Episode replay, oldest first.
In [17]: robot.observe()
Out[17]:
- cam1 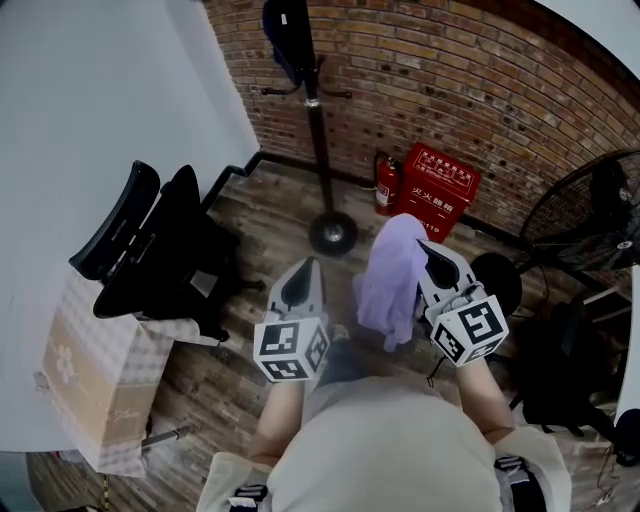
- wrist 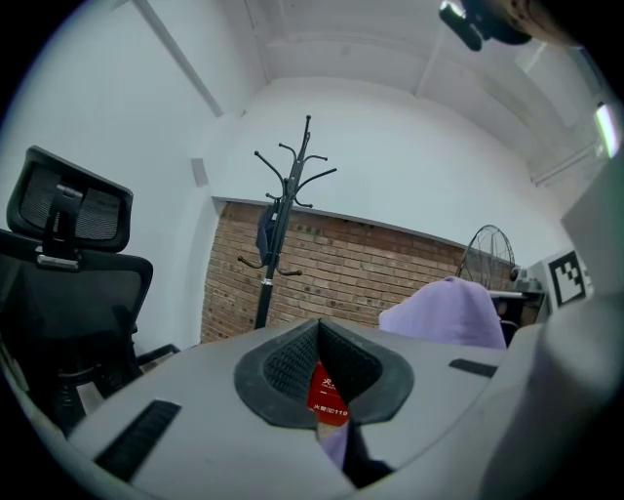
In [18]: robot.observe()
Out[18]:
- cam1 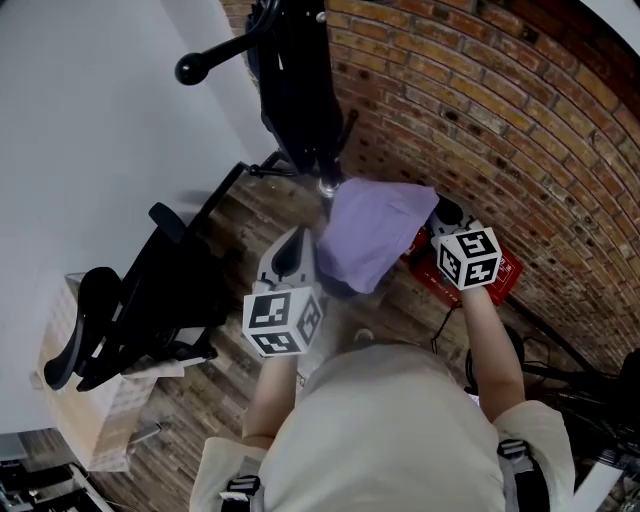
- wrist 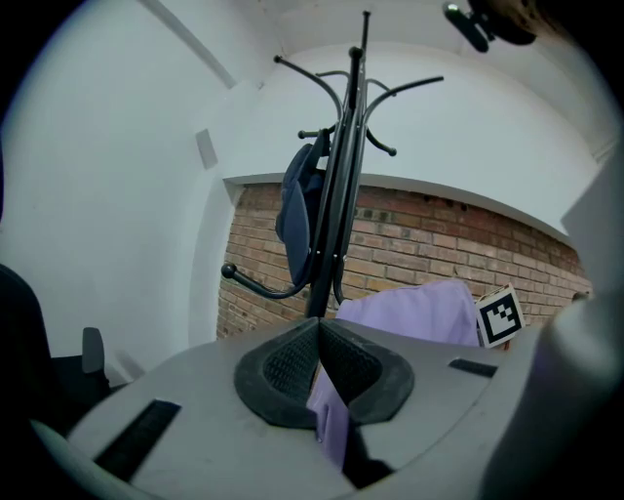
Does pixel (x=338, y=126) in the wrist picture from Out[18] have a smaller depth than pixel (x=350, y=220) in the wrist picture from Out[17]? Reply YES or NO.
YES
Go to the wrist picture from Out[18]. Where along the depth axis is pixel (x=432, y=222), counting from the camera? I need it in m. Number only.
0.514
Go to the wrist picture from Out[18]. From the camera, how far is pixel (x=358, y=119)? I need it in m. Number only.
0.207
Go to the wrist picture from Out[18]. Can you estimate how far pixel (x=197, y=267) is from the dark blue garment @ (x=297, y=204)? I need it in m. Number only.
0.822
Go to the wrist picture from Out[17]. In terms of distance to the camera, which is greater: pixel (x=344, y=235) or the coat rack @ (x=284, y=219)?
pixel (x=344, y=235)
